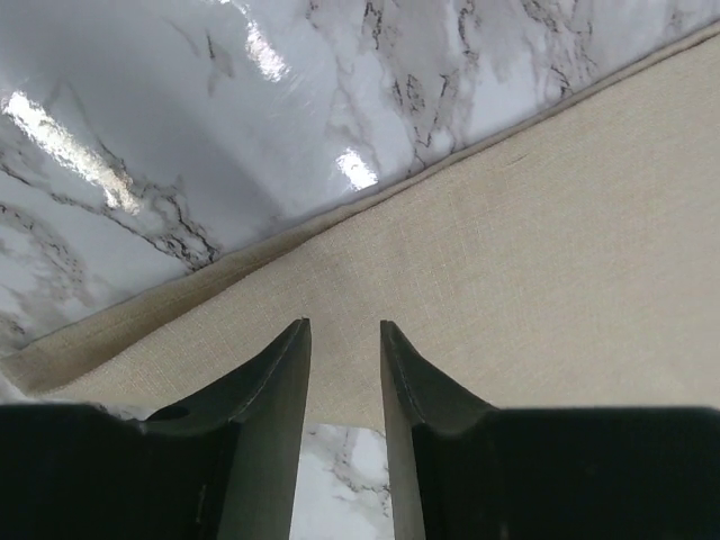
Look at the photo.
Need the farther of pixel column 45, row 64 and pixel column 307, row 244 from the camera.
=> pixel column 307, row 244
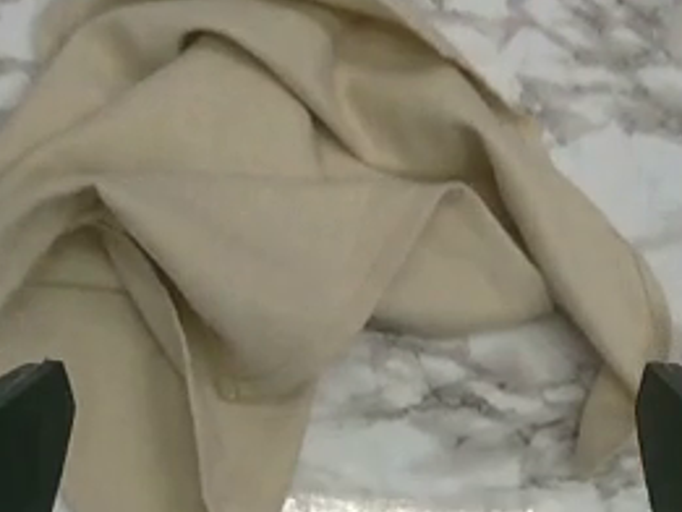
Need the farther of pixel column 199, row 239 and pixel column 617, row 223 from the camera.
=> pixel column 617, row 223
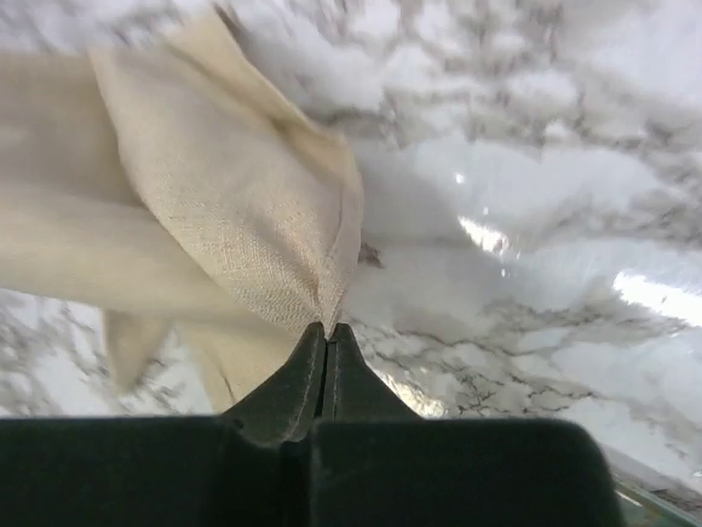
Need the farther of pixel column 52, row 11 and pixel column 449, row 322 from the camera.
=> pixel column 52, row 11
